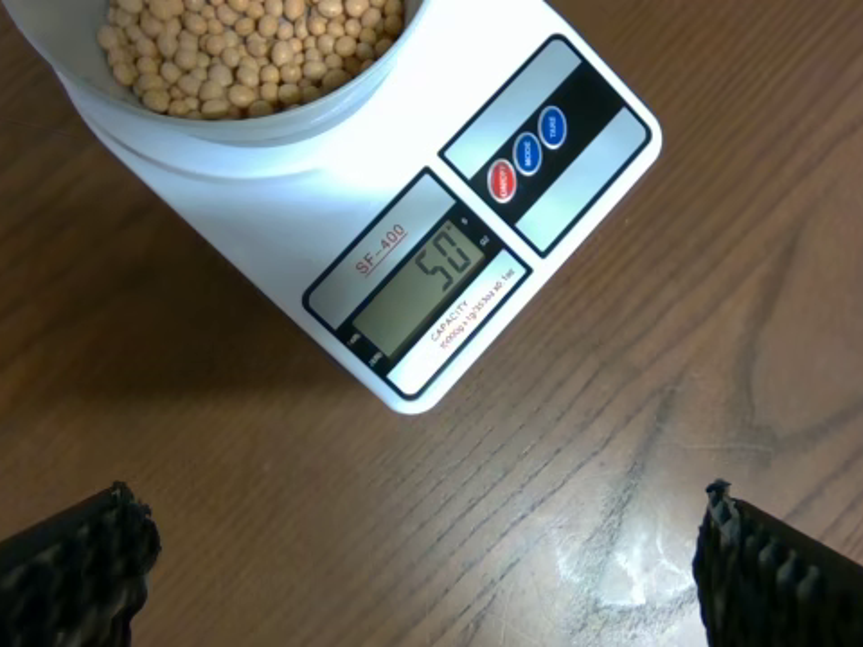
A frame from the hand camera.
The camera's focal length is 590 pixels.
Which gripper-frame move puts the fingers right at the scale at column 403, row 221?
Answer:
10 millimeters to the left, then 12 millimeters up, then 136 millimeters forward
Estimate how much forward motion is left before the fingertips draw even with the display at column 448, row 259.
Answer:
132 millimeters
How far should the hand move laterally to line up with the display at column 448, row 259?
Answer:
6 millimeters to the right
